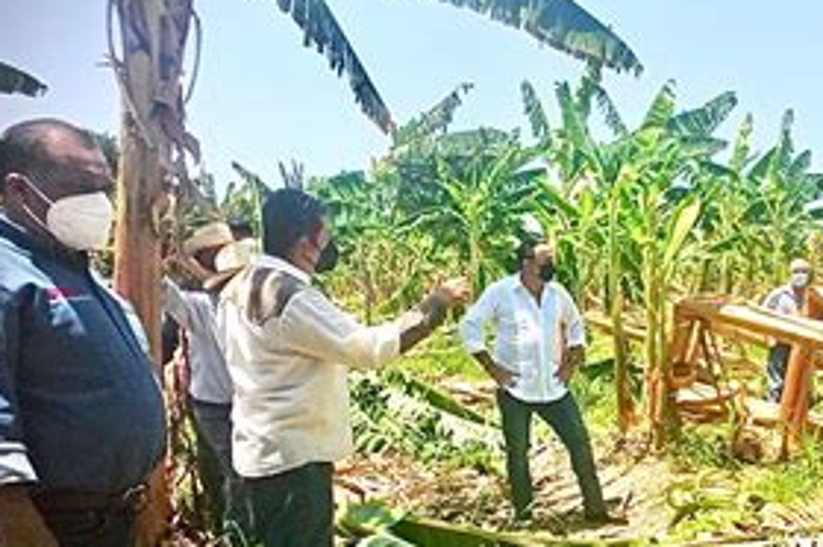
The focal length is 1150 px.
Which lies at a shorter distance from the camera: the white face mask at x=80, y=219 or the man wearing face mask at x=301, y=424?
white face mask
Determine whether pixel x=57, y=313 is located at a distance greater than 1m from the camera. True or false?
true
Could you check which is nearer to the camera, the denim jacket or pixel x=674, y=407?
denim jacket
How far are the white face mask at x=80, y=219 and pixel x=574, y=204 from each other, in m?
2.34
Where along the depth axis is pixel x=30, y=139, counting from the camera, in m?
2.83
Camera-to-pixel x=574, y=204 range, in m?
4.79
Using depth, how far is the denim jacket at x=30, y=366 from the man wearing face mask at x=301, y=424, in m?
0.90
